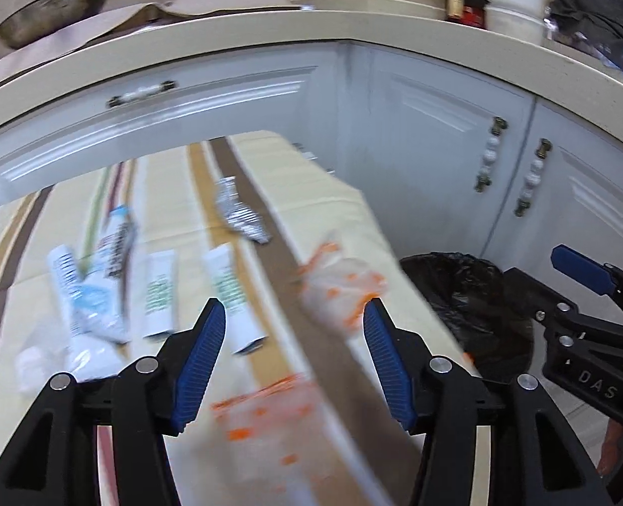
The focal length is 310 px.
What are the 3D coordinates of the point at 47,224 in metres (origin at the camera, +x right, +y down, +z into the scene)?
(-0.318, -0.027, 0.274)

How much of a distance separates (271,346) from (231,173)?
22.5cm

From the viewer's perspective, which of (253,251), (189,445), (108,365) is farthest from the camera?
(253,251)

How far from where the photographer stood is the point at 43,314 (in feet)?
0.61

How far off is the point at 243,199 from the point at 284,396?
199 mm

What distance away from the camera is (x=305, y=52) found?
0.50 meters

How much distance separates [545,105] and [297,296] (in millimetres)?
381

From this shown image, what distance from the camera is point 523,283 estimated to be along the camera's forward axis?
0.14m

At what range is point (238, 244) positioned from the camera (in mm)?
252

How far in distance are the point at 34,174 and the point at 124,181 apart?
0.819 feet

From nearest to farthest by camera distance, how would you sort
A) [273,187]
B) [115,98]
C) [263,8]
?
1. [273,187]
2. [115,98]
3. [263,8]

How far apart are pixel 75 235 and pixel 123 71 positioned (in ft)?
0.91

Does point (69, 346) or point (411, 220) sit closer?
point (69, 346)

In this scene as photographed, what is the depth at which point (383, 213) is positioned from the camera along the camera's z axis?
0.69m

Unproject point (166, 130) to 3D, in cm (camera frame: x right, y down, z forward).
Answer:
(-25.3, -21.1, 46.9)

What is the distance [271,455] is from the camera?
13.7 centimetres

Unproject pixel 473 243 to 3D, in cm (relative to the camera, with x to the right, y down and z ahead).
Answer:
(27.9, -1.1, 48.5)

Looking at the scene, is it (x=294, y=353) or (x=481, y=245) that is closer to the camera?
(x=294, y=353)

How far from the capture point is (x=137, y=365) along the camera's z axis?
0.07 m

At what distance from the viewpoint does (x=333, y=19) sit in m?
0.46

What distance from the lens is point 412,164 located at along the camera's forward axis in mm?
550

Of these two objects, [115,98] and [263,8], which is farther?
[263,8]

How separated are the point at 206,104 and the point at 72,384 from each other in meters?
0.53
